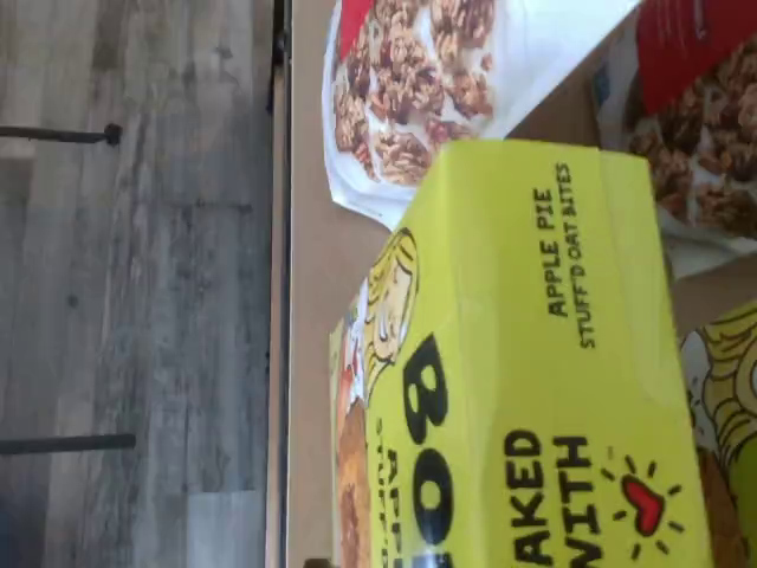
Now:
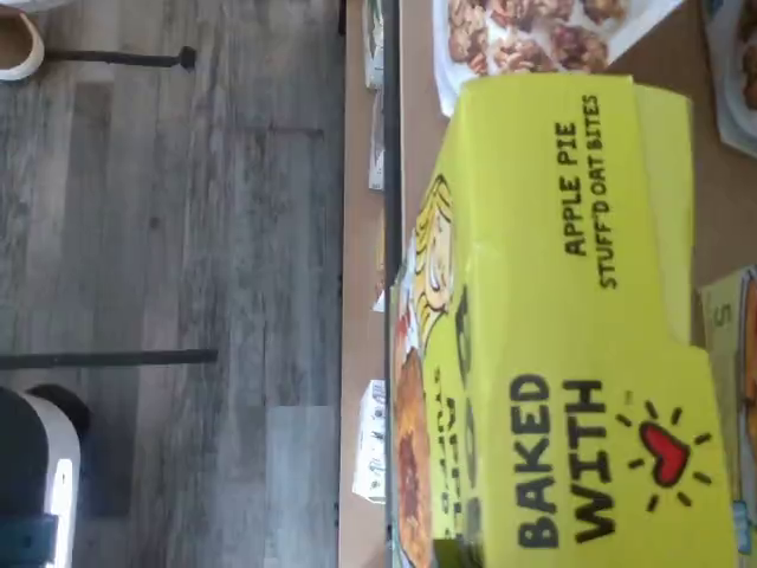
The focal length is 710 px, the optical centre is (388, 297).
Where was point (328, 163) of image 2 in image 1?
[256, 239]
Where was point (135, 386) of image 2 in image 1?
[46, 474]
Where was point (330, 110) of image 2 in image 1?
[259, 186]
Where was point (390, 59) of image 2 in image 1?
[286, 145]
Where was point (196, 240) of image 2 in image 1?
[117, 318]
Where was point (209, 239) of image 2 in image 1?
[131, 317]
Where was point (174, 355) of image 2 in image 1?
[89, 441]
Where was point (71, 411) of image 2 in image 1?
out of view
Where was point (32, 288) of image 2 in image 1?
out of view
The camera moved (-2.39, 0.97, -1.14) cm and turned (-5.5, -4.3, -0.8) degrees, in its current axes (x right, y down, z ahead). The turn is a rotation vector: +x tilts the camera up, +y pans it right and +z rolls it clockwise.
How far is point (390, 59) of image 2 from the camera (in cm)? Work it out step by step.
Match in image 1: (286, 145)
Lens distortion: small
With the camera's turn undone = (286, 145) rotated by (5.5, 4.3, 0.8) degrees = (341, 72)
Shift in x = 341 − 390 = -49 px
Pixels from centre = 341 − 388 = -47 px
Depth = (focal length × move right − pixels from centre × move ahead) / shift = (710 × (-2.39) − (-47) × (-1.14)) / (-49) = (-1696.9 − 53.58) / (-49) = -1750.48 / (-49) = 35.7 cm
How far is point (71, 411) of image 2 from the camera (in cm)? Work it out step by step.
Match in image 1: out of view, so can't triangulate
Depth by eye ≈ 83.9 cm
